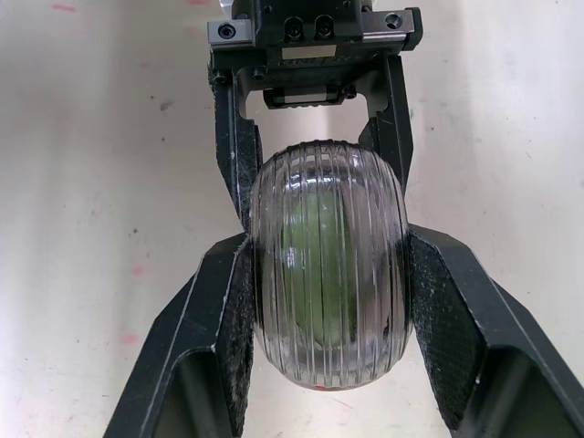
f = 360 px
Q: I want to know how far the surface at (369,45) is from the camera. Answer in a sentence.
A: The surface at (369,45) lies at roughly 4.8in from the camera.
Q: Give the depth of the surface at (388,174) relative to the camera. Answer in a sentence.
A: The distance between the lens and the surface at (388,174) is 3.9in.
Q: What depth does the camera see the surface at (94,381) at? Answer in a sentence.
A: The range from the camera to the surface at (94,381) is 7.2in.
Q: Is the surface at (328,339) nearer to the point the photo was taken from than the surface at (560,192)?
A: Yes
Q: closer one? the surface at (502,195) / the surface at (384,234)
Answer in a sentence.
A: In the depth comparison of the surface at (502,195) and the surface at (384,234), the closer one is the surface at (384,234).
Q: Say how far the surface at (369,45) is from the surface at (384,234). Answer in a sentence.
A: The 3D distance between the surface at (369,45) and the surface at (384,234) comes to 2.9in.
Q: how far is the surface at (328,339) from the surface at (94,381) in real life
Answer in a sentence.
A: The surface at (94,381) and the surface at (328,339) sit about 6.2in from each other.
